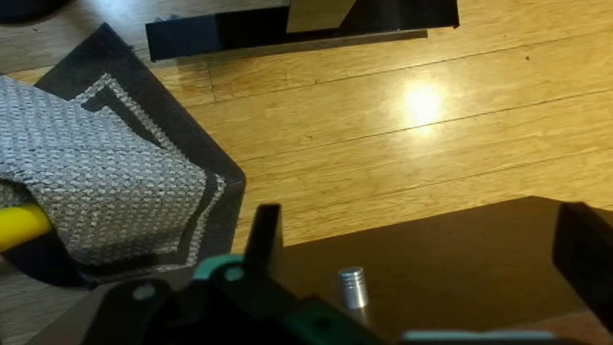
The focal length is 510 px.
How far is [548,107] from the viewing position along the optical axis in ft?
3.878

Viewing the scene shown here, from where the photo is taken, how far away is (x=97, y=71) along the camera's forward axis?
1126mm

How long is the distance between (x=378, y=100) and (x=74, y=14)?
27.57 inches

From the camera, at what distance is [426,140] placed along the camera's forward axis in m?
1.198

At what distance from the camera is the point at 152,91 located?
1131 mm

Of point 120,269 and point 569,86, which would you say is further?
point 569,86

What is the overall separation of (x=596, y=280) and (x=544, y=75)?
1171 mm

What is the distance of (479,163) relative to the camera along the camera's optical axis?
47.59 inches

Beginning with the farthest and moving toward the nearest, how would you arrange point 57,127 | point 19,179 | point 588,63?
point 588,63 → point 57,127 → point 19,179

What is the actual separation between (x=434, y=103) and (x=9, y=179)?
874mm

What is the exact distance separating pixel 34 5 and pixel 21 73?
0.482 feet

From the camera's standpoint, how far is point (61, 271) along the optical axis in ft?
3.379

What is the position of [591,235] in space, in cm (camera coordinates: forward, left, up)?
(13.6, -7.8, -1.7)

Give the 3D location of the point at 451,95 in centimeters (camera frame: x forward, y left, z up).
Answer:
(117.9, -34.1, 18.0)

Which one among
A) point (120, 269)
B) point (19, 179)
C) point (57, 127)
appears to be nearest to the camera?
point (19, 179)

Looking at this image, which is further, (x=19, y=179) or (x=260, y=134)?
(x=260, y=134)

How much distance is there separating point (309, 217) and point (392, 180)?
0.218m

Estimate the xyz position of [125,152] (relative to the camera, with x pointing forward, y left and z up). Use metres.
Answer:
(0.987, 0.346, 0.039)

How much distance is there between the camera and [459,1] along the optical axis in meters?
1.143

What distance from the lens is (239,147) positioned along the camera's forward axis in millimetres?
1169

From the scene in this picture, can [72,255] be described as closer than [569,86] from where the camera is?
Yes

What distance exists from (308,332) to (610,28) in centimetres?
133.9

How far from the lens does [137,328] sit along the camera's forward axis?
98 millimetres
